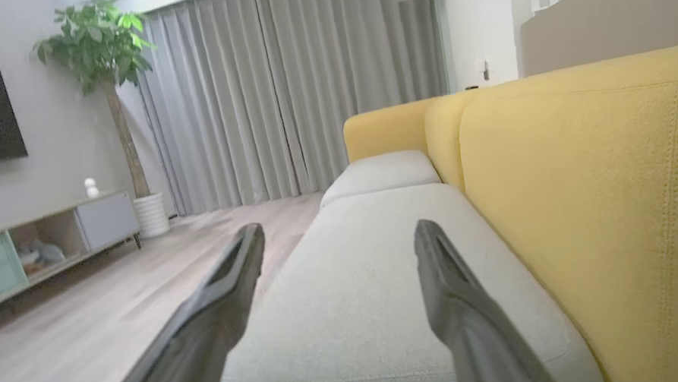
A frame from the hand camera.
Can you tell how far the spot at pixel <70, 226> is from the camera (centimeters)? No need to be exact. around 238 centimeters
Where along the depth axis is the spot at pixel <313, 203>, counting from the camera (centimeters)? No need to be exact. around 328 centimeters
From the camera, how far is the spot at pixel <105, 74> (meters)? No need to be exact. around 2.97 meters
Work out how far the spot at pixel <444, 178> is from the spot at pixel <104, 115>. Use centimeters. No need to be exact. around 291 centimeters
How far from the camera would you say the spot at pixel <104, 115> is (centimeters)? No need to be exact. around 316 centimeters
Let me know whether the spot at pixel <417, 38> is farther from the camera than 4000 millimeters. no
